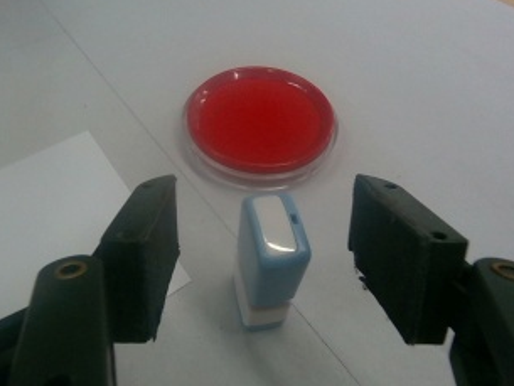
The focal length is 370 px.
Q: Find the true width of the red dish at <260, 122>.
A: 7.4cm
